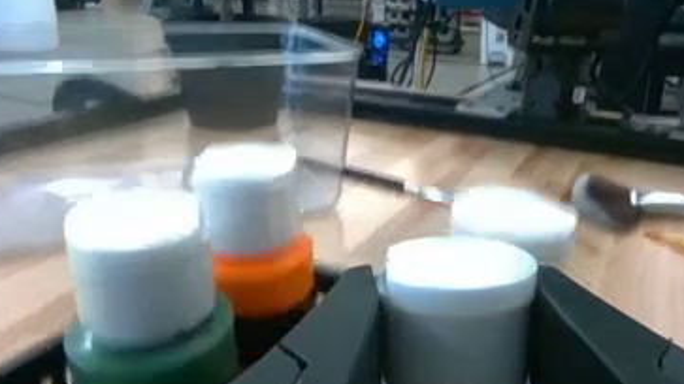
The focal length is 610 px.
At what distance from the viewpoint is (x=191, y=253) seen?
0.390 feet

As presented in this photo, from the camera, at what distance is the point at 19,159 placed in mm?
312

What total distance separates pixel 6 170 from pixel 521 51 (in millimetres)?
409

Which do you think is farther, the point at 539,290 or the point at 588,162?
the point at 588,162

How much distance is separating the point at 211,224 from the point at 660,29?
0.92m

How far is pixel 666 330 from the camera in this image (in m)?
0.26

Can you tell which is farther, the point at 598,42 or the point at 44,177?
the point at 598,42

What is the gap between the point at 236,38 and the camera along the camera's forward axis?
18.93 inches

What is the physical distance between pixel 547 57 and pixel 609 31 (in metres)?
0.06

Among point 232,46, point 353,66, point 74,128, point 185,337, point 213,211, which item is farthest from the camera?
point 232,46

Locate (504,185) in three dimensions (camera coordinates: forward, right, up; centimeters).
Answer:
(43.7, 11.9, 0.5)

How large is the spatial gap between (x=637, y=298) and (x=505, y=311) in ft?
0.76

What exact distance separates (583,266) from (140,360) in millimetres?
260

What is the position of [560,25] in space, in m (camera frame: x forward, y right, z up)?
(0.492, 0.183, 0.139)

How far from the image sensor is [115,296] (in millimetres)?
115

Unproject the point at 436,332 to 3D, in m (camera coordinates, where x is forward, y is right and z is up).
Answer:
(0.089, 0.014, -0.021)

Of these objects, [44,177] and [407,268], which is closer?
[407,268]

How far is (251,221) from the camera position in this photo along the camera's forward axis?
15.1 cm

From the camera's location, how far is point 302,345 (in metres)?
0.07

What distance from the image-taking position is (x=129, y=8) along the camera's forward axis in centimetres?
580.2

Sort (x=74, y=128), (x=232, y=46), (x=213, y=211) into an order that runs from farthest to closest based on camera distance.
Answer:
(x=232, y=46)
(x=74, y=128)
(x=213, y=211)

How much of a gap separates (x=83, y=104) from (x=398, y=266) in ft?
0.85

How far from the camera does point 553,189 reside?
0.43 m
